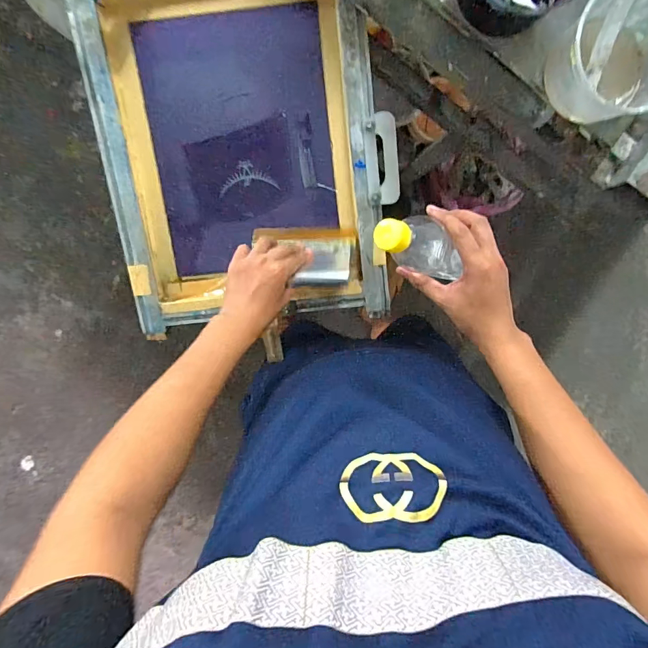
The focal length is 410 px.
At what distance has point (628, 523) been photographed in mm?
337

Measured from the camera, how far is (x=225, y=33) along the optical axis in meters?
0.58

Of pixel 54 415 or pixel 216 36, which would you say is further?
pixel 54 415

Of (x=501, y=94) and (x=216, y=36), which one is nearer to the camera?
(x=501, y=94)

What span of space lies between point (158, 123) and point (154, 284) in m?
0.24

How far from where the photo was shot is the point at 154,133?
617 mm

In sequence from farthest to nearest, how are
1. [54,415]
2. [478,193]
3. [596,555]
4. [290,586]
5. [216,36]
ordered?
1. [54,415]
2. [478,193]
3. [216,36]
4. [596,555]
5. [290,586]

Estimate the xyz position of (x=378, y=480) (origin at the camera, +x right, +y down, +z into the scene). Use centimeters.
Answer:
(3.6, 10.1, 27.1)

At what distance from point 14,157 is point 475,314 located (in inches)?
60.43

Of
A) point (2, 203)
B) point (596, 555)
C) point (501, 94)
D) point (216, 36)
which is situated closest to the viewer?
point (596, 555)

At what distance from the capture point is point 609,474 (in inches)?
14.39

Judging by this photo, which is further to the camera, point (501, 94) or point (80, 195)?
point (80, 195)

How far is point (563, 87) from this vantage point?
45.4 centimetres

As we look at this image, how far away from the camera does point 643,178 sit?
0.49m

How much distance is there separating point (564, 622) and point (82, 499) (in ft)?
1.06

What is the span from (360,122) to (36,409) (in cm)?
149.3

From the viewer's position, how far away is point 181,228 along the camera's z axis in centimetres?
65.8

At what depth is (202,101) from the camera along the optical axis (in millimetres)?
606

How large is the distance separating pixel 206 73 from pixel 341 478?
0.60m

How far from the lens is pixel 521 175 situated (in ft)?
1.98

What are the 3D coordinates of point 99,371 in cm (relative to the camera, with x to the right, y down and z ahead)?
(-76.5, 15.6, 145.6)

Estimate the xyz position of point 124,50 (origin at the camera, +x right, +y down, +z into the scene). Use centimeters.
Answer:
(-28.4, -39.4, 58.2)

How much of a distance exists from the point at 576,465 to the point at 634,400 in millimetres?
1477
